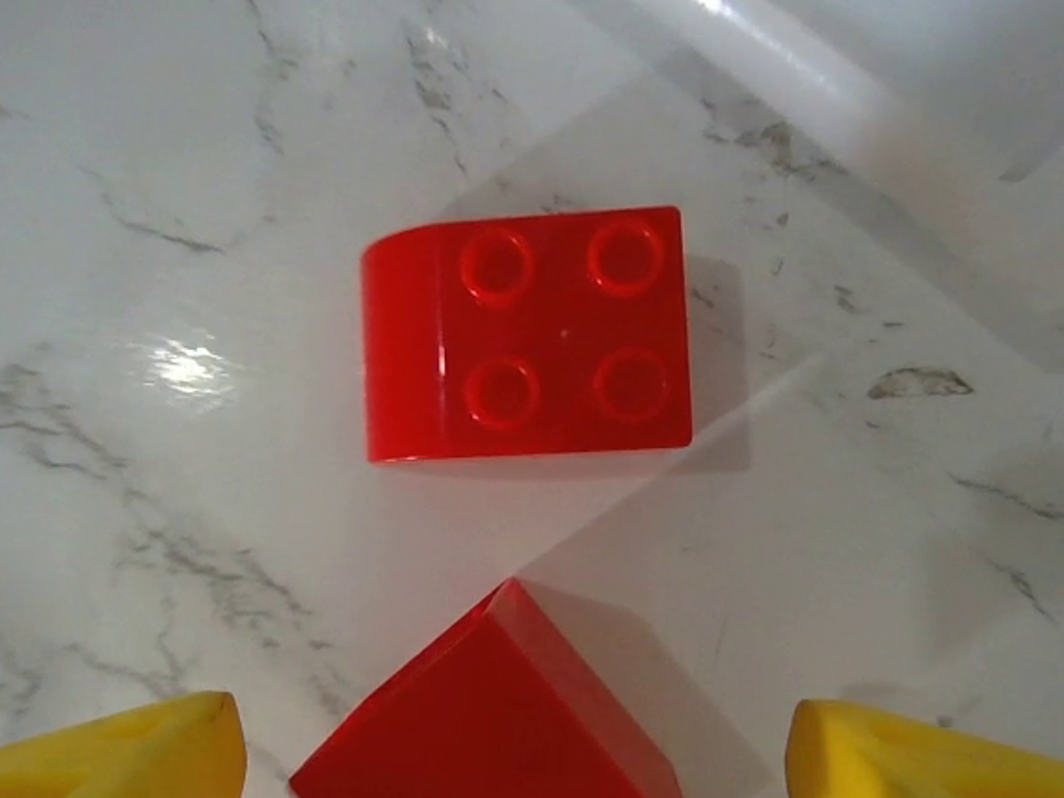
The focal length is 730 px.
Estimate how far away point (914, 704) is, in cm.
10.8
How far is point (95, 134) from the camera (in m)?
0.123
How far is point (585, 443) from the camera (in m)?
0.093
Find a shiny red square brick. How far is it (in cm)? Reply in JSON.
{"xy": [531, 335], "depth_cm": 9.2}
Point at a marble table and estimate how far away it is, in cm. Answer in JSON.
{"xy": [101, 279], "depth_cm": 12.2}
